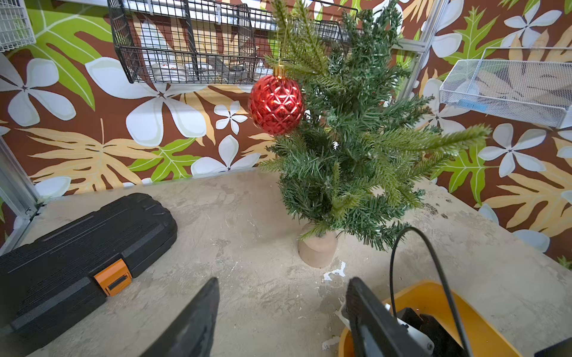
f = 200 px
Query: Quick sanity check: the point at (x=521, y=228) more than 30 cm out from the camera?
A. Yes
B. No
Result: A
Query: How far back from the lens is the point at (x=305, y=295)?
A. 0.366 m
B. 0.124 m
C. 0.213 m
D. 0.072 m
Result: A
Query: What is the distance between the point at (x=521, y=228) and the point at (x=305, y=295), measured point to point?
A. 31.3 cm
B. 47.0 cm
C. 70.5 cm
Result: C
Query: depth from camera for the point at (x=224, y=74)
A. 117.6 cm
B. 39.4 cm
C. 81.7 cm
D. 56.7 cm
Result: B
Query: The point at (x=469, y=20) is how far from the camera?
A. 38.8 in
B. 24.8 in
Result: B
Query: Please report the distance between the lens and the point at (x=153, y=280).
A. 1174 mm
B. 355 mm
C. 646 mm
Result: B
